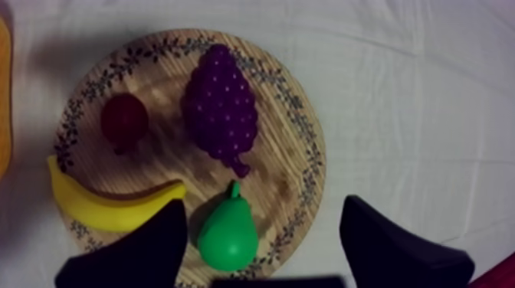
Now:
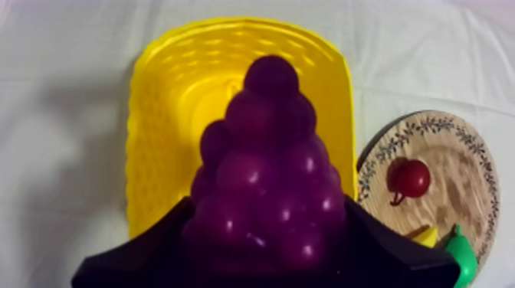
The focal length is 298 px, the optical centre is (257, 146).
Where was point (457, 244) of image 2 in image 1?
[225, 209]
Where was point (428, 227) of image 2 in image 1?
[178, 182]
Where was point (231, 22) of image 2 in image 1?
out of view
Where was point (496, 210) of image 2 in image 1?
[317, 164]
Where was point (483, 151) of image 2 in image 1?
[281, 79]
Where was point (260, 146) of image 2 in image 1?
moved
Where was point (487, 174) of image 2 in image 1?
[292, 112]
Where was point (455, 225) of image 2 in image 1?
[233, 182]
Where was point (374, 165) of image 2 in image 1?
[81, 106]
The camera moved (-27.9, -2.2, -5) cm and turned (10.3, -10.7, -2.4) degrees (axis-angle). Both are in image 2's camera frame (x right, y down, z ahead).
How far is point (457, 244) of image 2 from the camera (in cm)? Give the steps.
In image 1: (225, 209)
Lens distortion: too large to triangulate
Estimated depth ≈ 34.6 cm
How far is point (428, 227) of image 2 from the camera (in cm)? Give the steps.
In image 1: (178, 182)
Lens distortion: too large to triangulate
Estimated depth ≈ 37.2 cm
